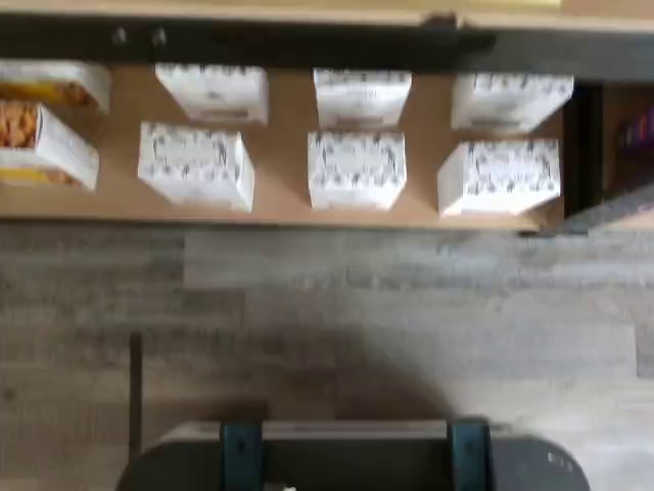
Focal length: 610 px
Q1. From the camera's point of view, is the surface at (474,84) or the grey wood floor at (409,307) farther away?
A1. The grey wood floor at (409,307).

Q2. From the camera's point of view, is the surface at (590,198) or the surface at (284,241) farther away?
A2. The surface at (284,241).

